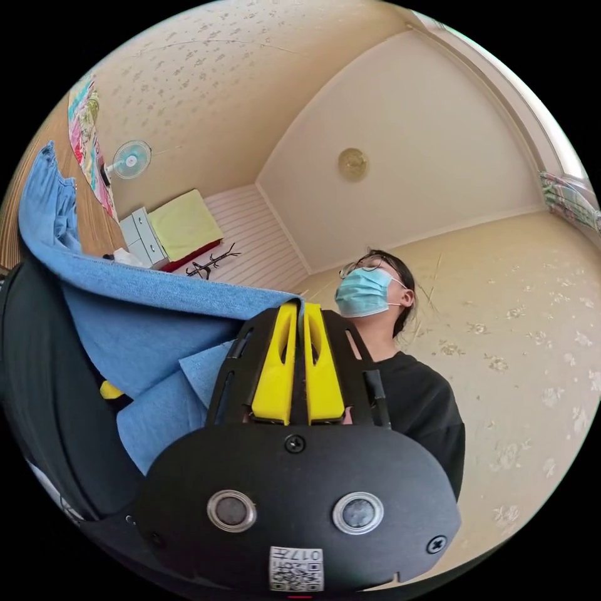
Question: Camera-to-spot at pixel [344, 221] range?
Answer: 3.00 metres

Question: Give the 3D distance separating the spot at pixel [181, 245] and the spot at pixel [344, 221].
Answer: 2.92 metres

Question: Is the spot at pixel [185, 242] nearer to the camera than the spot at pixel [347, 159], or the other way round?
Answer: the spot at pixel [347, 159]

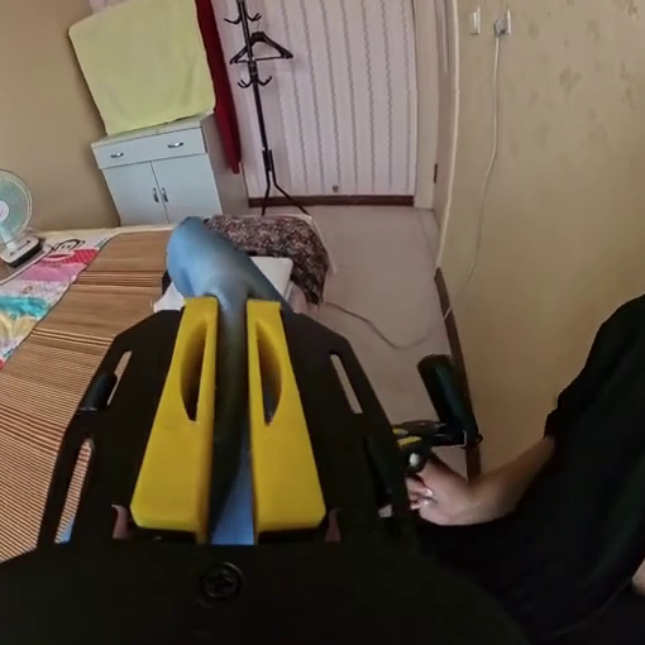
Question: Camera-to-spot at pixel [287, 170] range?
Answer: 3.11 metres

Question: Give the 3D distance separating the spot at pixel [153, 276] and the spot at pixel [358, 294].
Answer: 1.44 metres

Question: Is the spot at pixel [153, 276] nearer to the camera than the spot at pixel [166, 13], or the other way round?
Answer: the spot at pixel [153, 276]

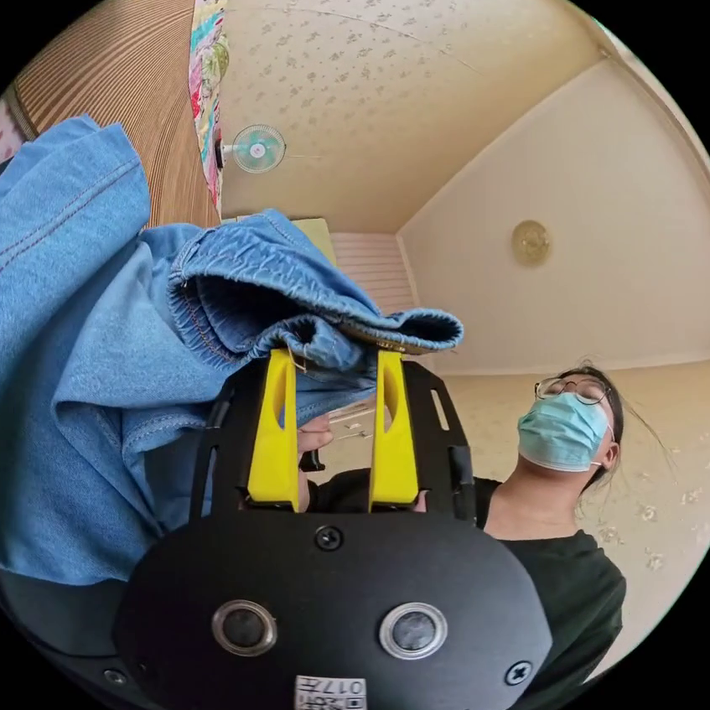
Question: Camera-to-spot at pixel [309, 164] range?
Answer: 2.09 metres

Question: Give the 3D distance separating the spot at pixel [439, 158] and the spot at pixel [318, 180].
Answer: 1.56 metres

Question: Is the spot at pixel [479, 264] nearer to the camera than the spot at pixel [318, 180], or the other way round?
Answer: the spot at pixel [318, 180]

